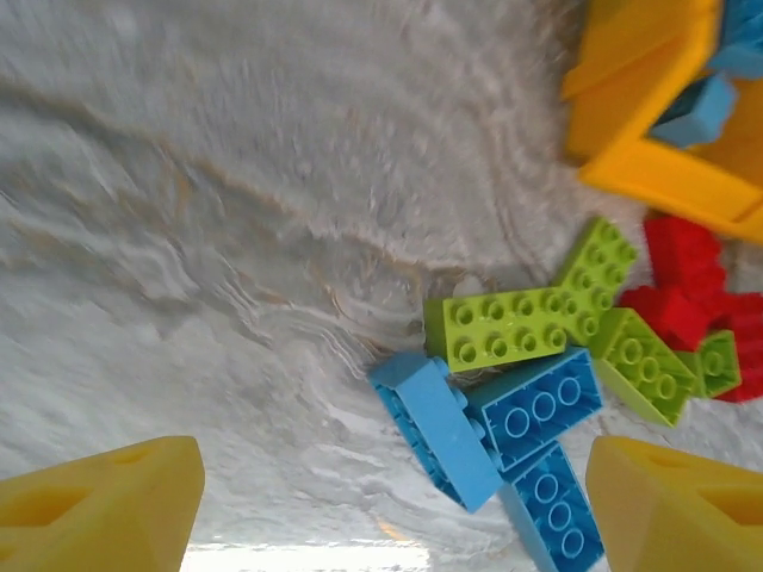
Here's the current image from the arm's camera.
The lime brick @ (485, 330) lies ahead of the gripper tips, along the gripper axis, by 109 millimeters.
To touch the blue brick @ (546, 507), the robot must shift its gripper 71 millimeters to the right, 113 millimeters down and 82 millimeters forward.
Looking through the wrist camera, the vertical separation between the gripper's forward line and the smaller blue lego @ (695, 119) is 46 millimeters up.
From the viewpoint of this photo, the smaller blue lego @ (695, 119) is 243 millimeters away.
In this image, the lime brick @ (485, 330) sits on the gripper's right.
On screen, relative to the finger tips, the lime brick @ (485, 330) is higher.
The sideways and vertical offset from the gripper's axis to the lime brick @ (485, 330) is 41 millimeters to the right and 34 millimeters down.
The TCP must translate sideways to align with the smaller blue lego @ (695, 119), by 158 millimeters to the right.
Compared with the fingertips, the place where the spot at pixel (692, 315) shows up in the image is higher.
